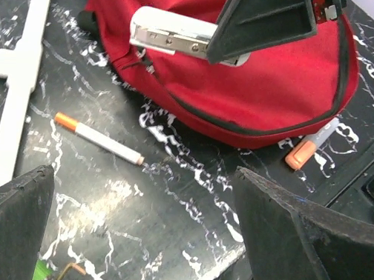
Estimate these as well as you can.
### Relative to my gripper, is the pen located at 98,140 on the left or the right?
left

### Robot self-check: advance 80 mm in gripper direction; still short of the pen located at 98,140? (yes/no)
yes

